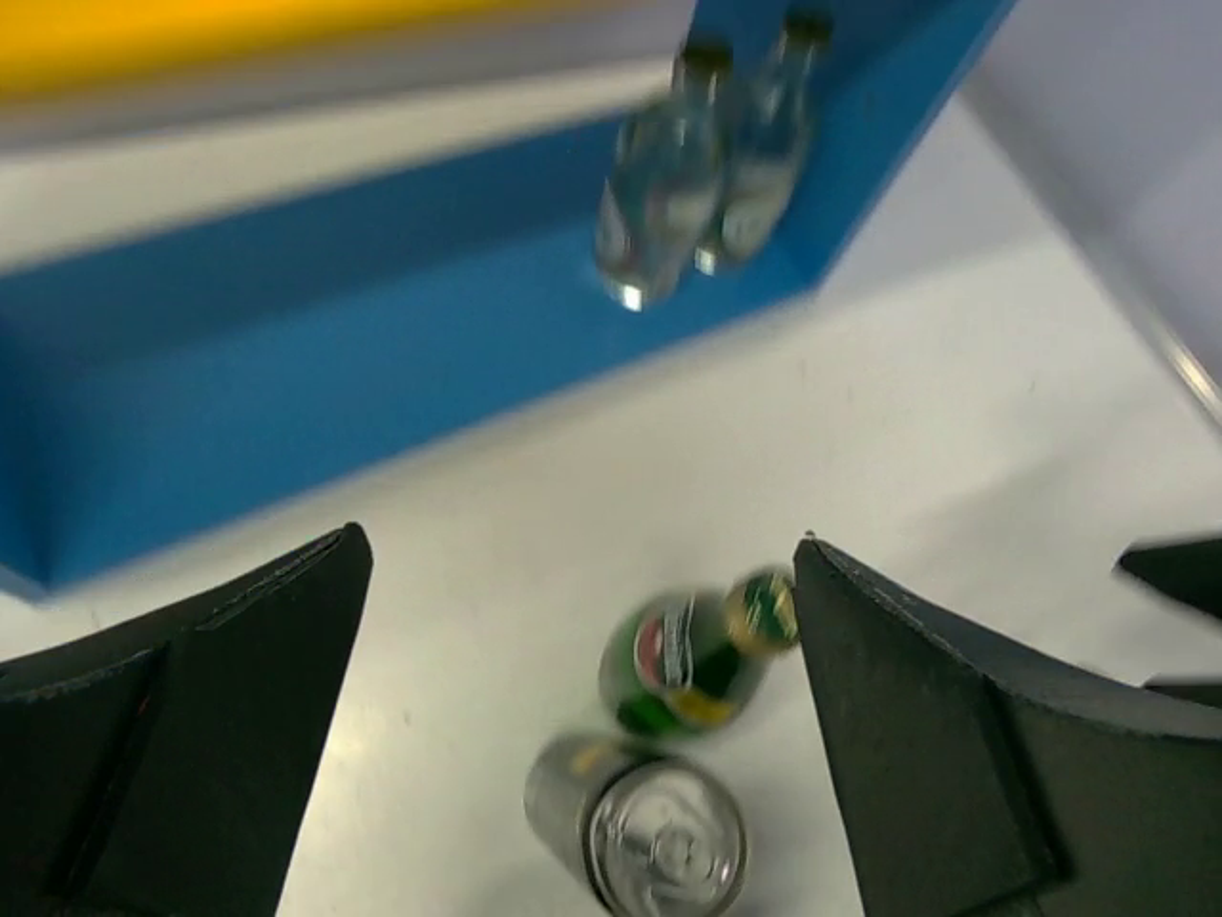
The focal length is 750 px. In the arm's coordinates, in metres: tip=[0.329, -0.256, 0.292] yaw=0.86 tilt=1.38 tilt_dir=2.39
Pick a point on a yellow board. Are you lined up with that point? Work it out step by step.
Yellow board: pixel (62, 46)
Going straight down, the gripper lands at: (495, 740)
Offset right in the image ≈ -0.127 m
Offset up in the image ≈ 0.109 m
Image right, in the arm's axes = (cos(yaw), sin(yaw)) = (cos(0.86), sin(0.86)) = (0.652, 0.758)
Image up, in the arm's axes = (-sin(yaw), cos(yaw)) = (-0.758, 0.652)
Move = offset right × image right + offset up × image up = -0.127 × (0.652, 0.758) + 0.109 × (-0.758, 0.652) = (-0.165, -0.025) m
Goal = tip + move = (0.329, -0.256) + (-0.165, -0.025) = (0.164, -0.281) m
Distance to move = √((-0.165)² + (-0.025)²) = 0.167 m
Lined up (within 0.02 m)? 0.167 ≥ 0.02, so no
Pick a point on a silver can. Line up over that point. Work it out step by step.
Silver can: pixel (638, 822)
Going straight down, the gripper lands at: (495, 740)
Offset right in the image ≈ 0.040 m
Offset up in the image ≈ -0.043 m
Image right, in the arm's axes = (cos(yaw), sin(yaw)) = (cos(0.86), sin(0.86)) = (0.652, 0.758)
Image up, in the arm's axes = (-sin(yaw), cos(yaw)) = (-0.758, 0.652)
Move = offset right × image right + offset up × image up = 0.040 × (0.652, 0.758) + (-0.043) × (-0.758, 0.652) = (0.059, 0.002) m
Goal = tip + move = (0.329, -0.256) + (0.059, 0.002) = (0.388, -0.254) m
Distance to move = √(0.059² + 0.002²) = 0.059 m
Lined up before moving (within 0.02 m)? 0.059 ≥ 0.02, so no
